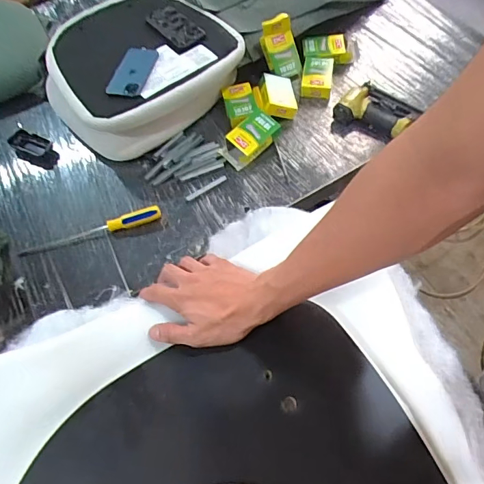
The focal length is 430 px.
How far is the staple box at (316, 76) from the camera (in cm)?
110.5
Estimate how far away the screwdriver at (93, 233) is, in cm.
91.3
